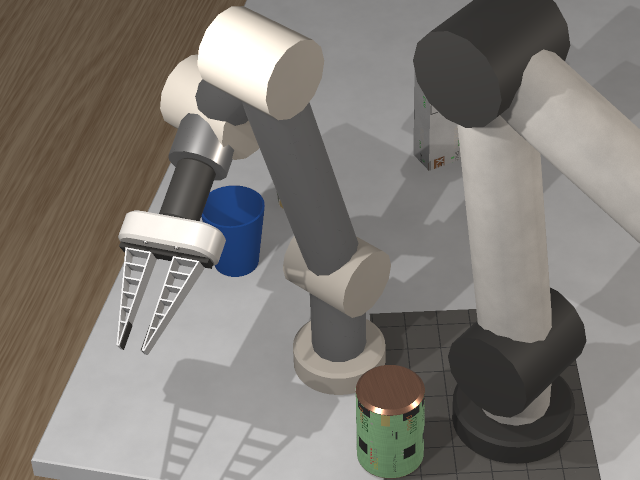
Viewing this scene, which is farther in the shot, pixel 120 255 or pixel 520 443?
pixel 120 255

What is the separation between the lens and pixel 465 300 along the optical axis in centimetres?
207.4

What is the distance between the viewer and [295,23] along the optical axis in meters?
2.528

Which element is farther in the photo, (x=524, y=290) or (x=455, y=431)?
(x=455, y=431)

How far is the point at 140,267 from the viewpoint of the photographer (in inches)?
66.71

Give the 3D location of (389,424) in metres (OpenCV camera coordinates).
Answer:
(0.074, 0.195, 1.802)

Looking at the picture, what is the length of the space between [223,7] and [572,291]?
2.155m

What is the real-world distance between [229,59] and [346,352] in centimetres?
47.6

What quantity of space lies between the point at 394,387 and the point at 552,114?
38.3 cm

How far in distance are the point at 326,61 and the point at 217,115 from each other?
2.547 ft

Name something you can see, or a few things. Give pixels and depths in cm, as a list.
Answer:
- cup [237, 227]: 204.8 cm

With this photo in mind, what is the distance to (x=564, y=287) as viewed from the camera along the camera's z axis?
6.845 ft

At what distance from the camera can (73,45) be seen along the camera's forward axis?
3.971 m

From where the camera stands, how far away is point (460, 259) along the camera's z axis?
83.84 inches

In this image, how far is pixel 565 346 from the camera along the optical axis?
1824 mm

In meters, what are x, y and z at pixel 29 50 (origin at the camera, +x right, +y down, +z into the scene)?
(-0.676, -0.441, 3.961)

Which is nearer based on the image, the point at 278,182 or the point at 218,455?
the point at 278,182

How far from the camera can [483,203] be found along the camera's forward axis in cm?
169.5
